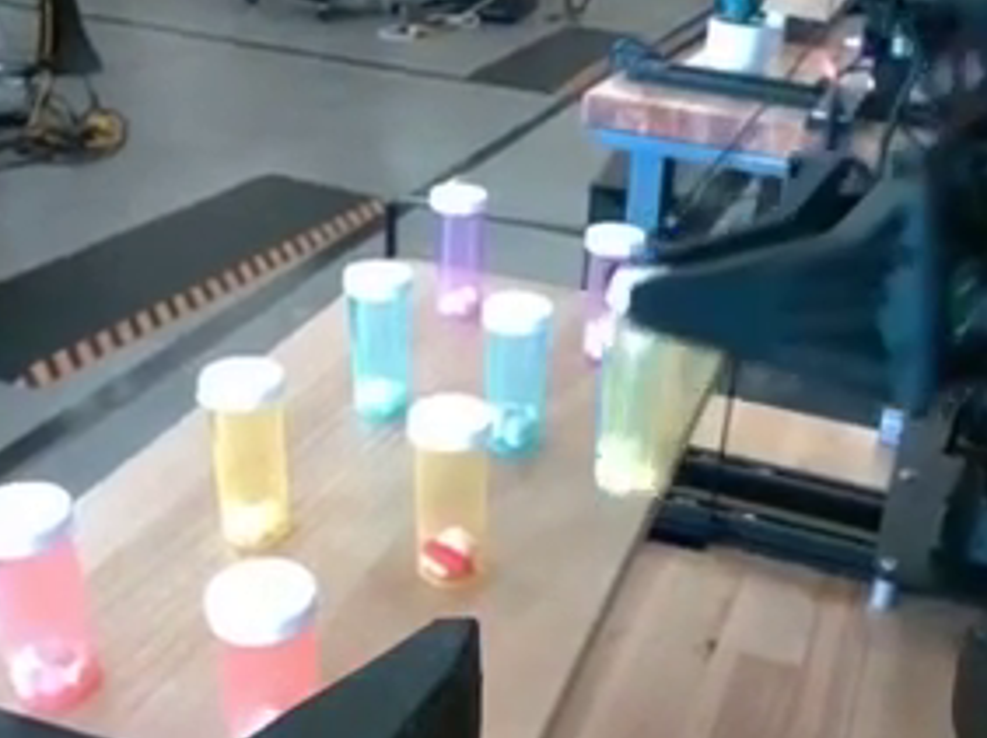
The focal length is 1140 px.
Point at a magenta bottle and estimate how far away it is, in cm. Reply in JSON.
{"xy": [456, 197], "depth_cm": 55.0}
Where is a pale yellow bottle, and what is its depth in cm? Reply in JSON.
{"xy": [246, 382], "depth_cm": 37.6}
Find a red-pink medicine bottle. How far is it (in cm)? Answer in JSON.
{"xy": [19, 519], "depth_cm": 29.7}
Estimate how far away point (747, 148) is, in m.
1.636
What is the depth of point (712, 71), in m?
1.765
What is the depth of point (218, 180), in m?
3.708
